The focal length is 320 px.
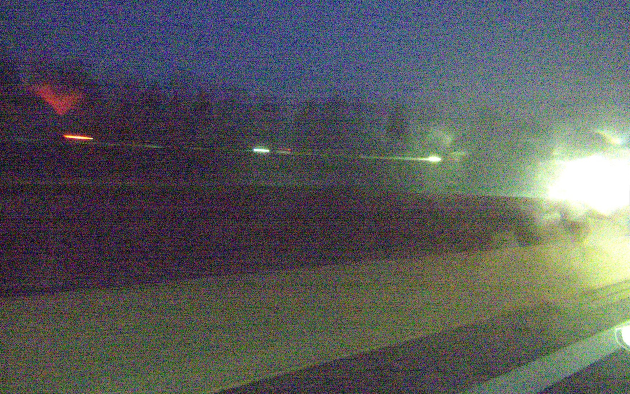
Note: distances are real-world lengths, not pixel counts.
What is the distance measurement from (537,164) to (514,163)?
15.5 feet

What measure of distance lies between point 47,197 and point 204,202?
148 cm

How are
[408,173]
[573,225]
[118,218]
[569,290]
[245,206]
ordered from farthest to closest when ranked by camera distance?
[408,173] → [573,225] → [569,290] → [245,206] → [118,218]

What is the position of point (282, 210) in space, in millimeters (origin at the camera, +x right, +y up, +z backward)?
(-475, -144, -4334)

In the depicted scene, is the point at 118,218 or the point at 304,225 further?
the point at 304,225

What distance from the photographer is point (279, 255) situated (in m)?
3.34

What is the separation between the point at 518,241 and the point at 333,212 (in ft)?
9.95

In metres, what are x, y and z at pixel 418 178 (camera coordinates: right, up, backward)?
(16.00, 3.17, -50.98)

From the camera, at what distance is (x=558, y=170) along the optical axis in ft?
207

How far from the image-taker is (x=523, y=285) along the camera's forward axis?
16.3ft

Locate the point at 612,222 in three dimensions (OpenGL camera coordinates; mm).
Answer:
(7457, -553, -8179)

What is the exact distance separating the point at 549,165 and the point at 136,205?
246ft

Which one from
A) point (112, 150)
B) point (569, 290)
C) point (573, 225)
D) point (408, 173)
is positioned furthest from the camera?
point (408, 173)

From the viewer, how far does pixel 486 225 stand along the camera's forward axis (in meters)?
5.46

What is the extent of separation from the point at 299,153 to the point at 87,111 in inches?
1083

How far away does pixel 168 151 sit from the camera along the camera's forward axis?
36391 millimetres

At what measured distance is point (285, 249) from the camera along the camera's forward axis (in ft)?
11.3

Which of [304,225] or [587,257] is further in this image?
[587,257]

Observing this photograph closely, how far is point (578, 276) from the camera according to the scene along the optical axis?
584cm

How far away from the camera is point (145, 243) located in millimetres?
2945

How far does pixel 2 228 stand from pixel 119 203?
0.94m

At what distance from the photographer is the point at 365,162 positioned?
52065mm

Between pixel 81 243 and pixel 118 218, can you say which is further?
pixel 118 218
